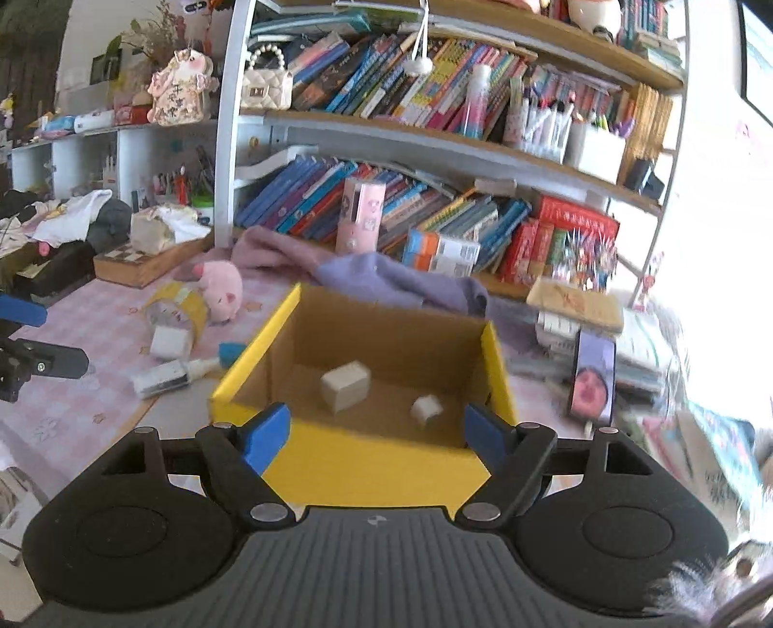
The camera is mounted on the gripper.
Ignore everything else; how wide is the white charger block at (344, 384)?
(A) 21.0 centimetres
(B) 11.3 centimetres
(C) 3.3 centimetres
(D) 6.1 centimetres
D

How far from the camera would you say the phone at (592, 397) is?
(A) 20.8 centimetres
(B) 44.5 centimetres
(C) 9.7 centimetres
B

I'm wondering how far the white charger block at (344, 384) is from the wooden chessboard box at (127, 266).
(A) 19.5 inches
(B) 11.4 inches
A

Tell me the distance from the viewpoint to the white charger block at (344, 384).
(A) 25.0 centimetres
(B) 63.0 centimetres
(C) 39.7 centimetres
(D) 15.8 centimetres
C

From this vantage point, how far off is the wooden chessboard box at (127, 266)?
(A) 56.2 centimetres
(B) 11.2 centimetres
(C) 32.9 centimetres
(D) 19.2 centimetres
A

